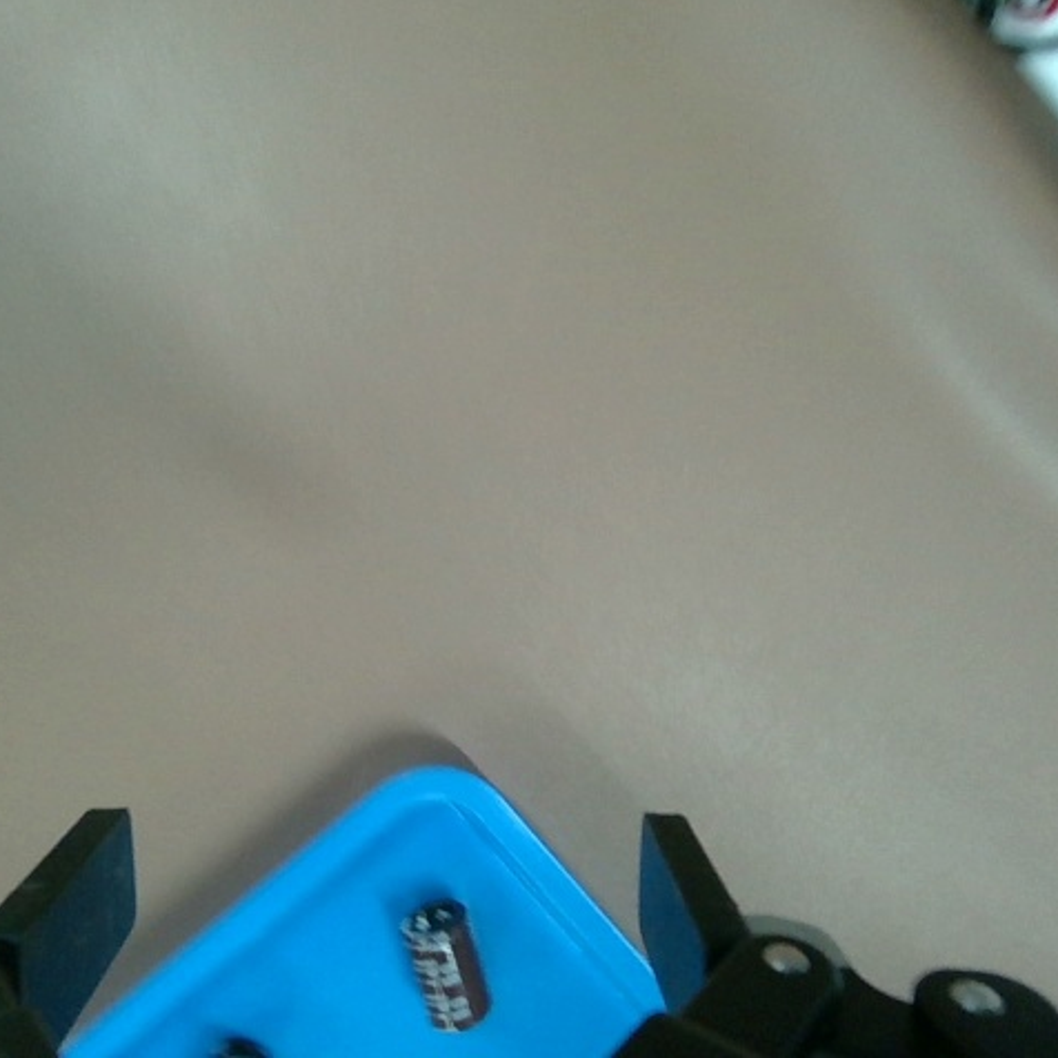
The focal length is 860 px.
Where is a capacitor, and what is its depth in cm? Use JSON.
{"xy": [443, 965], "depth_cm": 37.1}
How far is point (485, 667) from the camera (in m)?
0.386
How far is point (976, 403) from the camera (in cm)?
38.8
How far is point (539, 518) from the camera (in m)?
0.383
